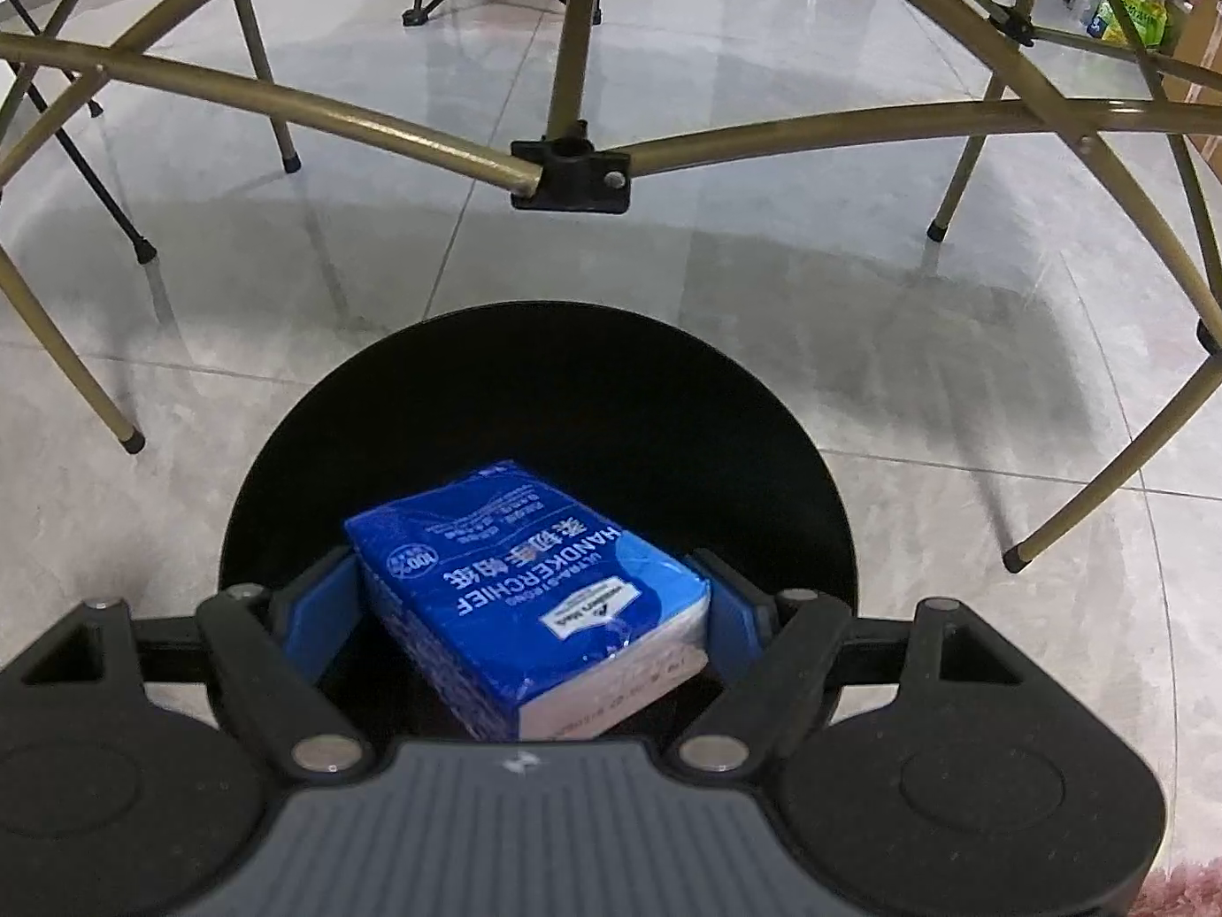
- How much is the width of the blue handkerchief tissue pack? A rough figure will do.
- 0.05 metres
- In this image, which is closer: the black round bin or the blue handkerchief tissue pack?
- The blue handkerchief tissue pack
